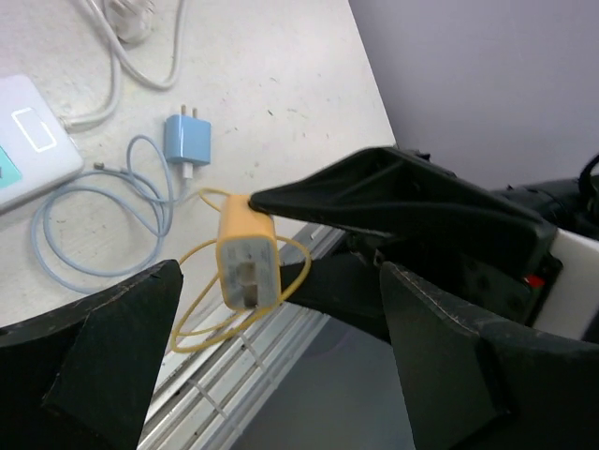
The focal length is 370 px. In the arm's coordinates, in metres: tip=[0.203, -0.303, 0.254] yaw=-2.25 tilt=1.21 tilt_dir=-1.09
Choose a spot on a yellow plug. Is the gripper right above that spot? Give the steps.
Yellow plug: pixel (246, 241)
Going straight down, the gripper lands at: (237, 270)
Gap right in the picture ~ -0.001 m
Gap up in the picture ~ 0.013 m
Picture right, in the arm's axes = (cos(yaw), sin(yaw)) = (cos(-2.25), sin(-2.25)) = (-0.628, -0.778)
Picture up, in the arm's axes = (-sin(yaw), cos(yaw)) = (0.778, -0.628)
Move = gap right * picture right + gap up * picture up = -0.001 * (-0.628, -0.778) + 0.013 * (0.778, -0.628) = (0.011, -0.007) m
Target = tip + move = (0.203, -0.303) + (0.011, -0.007) = (0.214, -0.310) m
Length of the move = sqrt(0.011**2 + (-0.007)**2) = 0.013 m
Lined up (within 0.02 m)? 0.013 < 0.02, so yes
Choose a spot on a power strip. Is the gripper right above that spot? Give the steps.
Power strip: pixel (40, 157)
Going straight down, the gripper lands at: (237, 270)
Gap right in the picture ~ -0.049 m
Gap up in the picture ~ 0.084 m
Picture right, in the arm's axes = (cos(yaw), sin(yaw)) = (cos(-2.25), sin(-2.25)) = (-0.628, -0.778)
Picture up, in the arm's axes = (-sin(yaw), cos(yaw)) = (0.778, -0.628)
Move = gap right * picture right + gap up * picture up = -0.049 * (-0.628, -0.778) + 0.084 * (0.778, -0.628) = (0.096, -0.015) m
Target = tip + move = (0.203, -0.303) + (0.096, -0.015) = (0.299, -0.318) m
Length of the move = sqrt(0.096**2 + (-0.015)**2) = 0.097 m
Lined up (within 0.02 m)? 0.097 >= 0.02, so no
